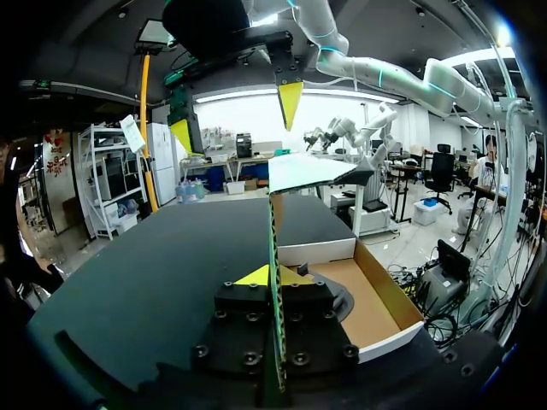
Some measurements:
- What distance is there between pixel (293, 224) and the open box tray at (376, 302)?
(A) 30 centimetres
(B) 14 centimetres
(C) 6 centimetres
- (A) 30 centimetres
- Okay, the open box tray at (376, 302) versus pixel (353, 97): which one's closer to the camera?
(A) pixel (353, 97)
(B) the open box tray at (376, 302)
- (B) the open box tray at (376, 302)
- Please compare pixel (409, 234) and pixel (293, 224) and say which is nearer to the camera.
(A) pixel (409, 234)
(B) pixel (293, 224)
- (B) pixel (293, 224)
